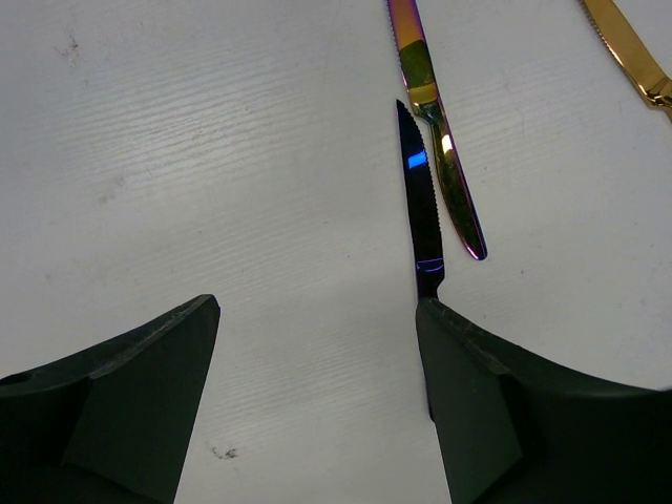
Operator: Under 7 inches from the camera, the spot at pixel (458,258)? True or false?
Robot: False.
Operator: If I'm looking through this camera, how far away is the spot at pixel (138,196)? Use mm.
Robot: Approximately 251 millimetres.
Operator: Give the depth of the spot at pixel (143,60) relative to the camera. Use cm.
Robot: Approximately 24.2 centimetres.
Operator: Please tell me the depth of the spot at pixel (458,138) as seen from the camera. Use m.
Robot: Approximately 0.260 metres.
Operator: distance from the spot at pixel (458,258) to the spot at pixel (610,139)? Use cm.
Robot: Approximately 12.8 centimetres.
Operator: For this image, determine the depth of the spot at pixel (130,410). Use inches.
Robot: Approximately 3.4 inches.
